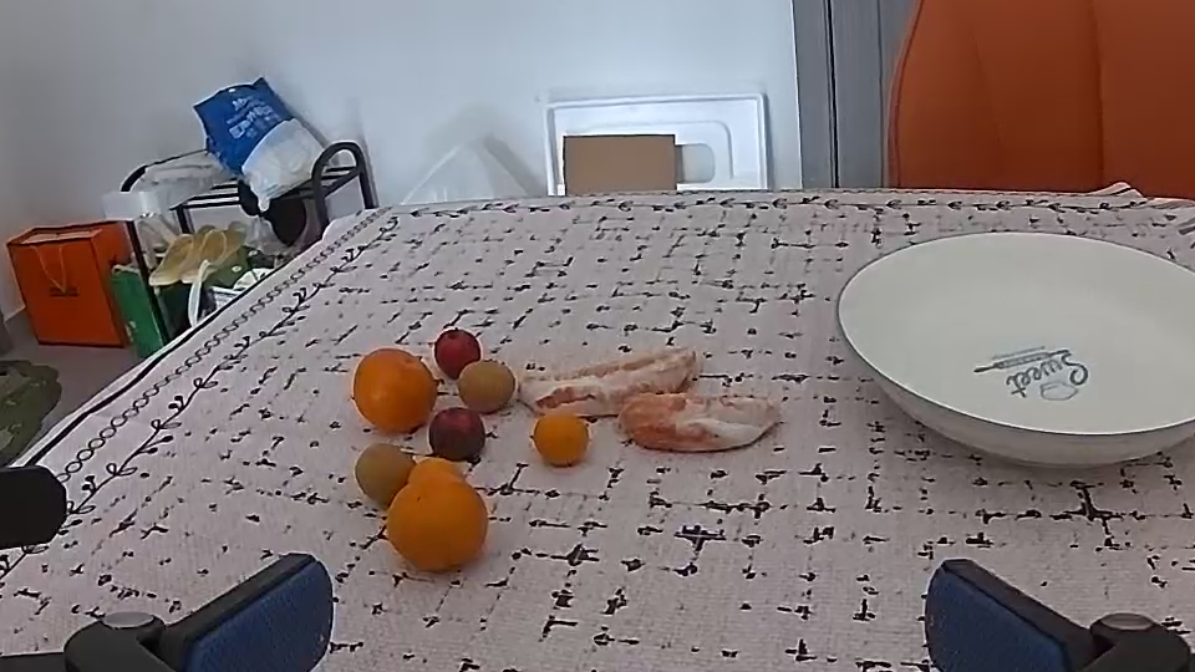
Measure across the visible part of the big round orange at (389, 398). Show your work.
Real size ≈ 3.9 cm
Opposite edges: (375, 427), (411, 355)
Size in pixels = √((411 - 375)² + (427 - 355)²) = 80 px
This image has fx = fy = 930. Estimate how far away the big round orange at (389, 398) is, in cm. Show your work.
Distance = focal length × real size / size in pixels = 930 × 3.9 / 80 = 45.3 cm
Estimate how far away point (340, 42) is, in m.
2.01
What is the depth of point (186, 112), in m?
2.18
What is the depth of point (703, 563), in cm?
33.5
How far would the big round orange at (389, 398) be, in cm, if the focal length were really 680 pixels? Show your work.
Distance = focal length × real size / size in pixels = 680 × 3.9 / 80 = 33.1 cm
